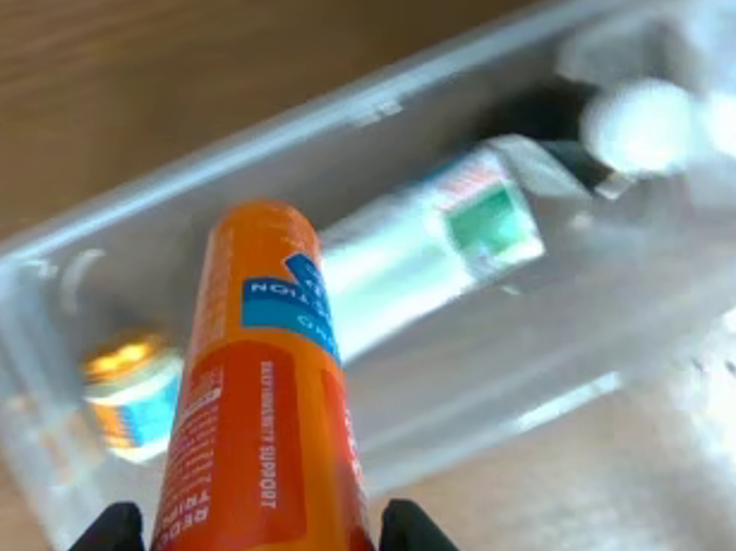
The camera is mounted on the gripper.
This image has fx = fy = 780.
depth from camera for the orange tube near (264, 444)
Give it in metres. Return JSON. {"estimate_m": 0.097}
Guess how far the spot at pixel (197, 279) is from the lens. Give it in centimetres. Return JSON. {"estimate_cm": 35.3}
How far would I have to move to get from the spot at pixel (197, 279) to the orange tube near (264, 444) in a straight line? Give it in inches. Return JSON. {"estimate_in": 10.4}
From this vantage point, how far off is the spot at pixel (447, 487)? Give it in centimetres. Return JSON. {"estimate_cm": 39.4}
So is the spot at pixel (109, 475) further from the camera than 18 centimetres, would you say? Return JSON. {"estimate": true}
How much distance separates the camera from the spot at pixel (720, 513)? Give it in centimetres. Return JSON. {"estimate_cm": 43.0}
